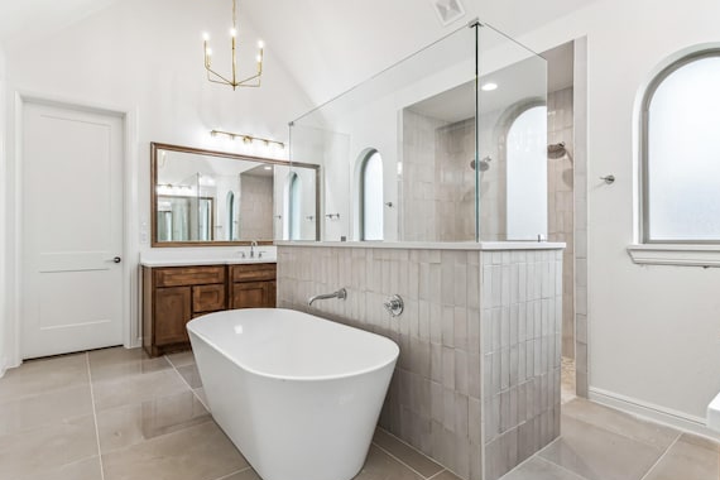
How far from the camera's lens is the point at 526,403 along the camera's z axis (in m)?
1.77

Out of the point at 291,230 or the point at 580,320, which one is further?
the point at 291,230

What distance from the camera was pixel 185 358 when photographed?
320 cm

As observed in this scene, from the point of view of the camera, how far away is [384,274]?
6.60 feet

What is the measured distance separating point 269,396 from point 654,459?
1722 millimetres

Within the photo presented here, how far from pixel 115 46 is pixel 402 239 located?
311cm

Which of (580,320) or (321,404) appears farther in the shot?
(580,320)

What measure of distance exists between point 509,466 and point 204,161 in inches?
141

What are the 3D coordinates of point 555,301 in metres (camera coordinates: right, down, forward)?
(0.96, 0.30, 1.95)

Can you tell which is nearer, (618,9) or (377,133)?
(618,9)

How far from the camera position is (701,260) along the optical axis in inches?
76.4

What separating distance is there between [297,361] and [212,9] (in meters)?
3.66

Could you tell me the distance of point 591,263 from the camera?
7.69 feet

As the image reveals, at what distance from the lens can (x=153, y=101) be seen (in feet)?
11.7

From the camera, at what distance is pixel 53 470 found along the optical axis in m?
1.64

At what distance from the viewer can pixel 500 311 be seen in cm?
164

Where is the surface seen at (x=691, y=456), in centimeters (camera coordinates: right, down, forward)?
(148, 97, 177)

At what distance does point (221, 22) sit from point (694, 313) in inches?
178

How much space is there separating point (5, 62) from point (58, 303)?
6.26ft

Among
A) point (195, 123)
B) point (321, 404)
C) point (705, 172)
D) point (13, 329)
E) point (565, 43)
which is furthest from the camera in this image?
point (195, 123)

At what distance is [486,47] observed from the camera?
1.89 meters

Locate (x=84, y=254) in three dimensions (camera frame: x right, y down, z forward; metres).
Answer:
(-2.39, 0.13, 3.34)

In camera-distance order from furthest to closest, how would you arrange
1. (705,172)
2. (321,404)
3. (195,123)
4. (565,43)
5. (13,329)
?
(195,123) > (13,329) > (565,43) > (705,172) > (321,404)
